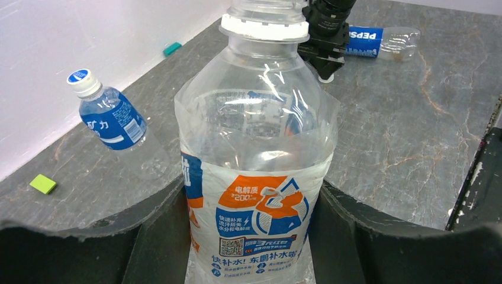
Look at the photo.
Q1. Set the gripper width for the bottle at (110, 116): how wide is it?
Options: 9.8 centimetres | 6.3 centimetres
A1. 6.3 centimetres

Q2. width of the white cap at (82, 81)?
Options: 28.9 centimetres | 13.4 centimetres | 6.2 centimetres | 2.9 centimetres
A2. 2.9 centimetres

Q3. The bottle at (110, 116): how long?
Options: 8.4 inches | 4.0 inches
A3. 8.4 inches

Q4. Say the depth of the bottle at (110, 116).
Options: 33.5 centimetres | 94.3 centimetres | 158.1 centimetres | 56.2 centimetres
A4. 33.5 centimetres

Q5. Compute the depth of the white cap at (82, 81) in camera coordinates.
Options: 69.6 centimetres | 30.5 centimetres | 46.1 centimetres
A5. 30.5 centimetres

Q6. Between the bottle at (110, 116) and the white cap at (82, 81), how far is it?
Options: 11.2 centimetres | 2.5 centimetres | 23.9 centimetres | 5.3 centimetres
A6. 5.3 centimetres

